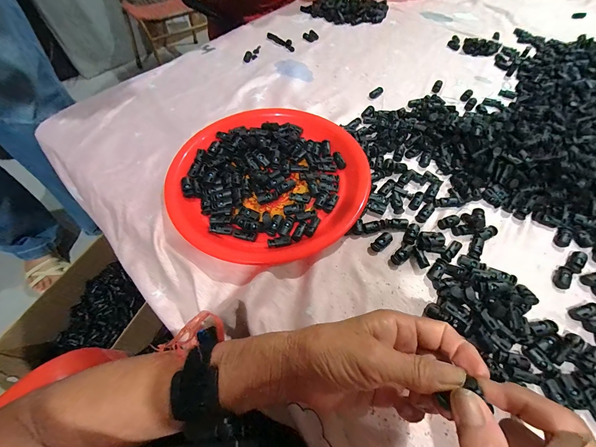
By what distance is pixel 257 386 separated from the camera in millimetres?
204

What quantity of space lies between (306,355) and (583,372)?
0.26 metres

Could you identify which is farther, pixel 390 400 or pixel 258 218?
pixel 258 218

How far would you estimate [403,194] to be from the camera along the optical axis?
359 mm

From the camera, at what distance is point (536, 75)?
47.9cm

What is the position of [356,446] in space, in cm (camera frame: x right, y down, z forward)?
(5.2, 19.7, 24.0)

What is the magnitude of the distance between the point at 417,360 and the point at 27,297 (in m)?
1.05

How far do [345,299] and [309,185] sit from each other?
0.506ft

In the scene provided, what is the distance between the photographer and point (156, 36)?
1493 mm

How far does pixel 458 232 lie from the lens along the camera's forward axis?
32.5 centimetres

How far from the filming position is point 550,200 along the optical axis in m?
0.34

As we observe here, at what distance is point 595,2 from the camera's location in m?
0.64

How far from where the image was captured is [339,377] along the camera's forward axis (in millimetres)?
182

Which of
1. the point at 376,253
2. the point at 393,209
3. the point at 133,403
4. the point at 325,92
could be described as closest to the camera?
the point at 133,403

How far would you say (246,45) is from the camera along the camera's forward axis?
0.57 meters

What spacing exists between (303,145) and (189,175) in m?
0.17

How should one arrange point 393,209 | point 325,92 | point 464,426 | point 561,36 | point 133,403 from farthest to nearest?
point 561,36
point 325,92
point 393,209
point 133,403
point 464,426

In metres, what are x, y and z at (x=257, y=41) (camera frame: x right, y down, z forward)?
(-0.086, -0.389, 0.578)

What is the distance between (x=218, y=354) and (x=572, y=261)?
15.40 inches

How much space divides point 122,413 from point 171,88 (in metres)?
0.50

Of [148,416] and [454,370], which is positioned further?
[148,416]

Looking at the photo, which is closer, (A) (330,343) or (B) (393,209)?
(A) (330,343)

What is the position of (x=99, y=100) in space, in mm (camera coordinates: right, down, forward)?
(-348, -216, 477)
